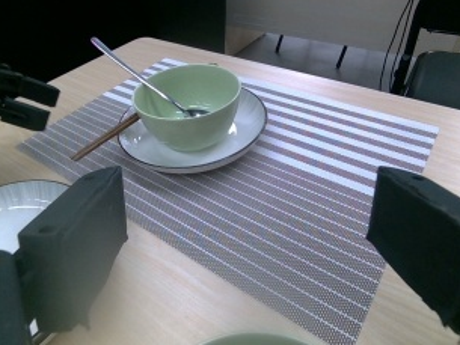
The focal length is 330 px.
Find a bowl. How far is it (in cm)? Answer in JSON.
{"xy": [201, 85], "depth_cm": 41.4}
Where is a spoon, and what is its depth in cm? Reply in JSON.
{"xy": [128, 70], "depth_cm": 38.5}
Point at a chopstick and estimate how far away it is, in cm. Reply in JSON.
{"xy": [95, 145], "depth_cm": 38.1}
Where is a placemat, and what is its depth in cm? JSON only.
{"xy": [264, 217], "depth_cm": 31.4}
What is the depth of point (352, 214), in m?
0.307
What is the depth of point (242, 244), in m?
0.294
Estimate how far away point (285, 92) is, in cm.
47.9
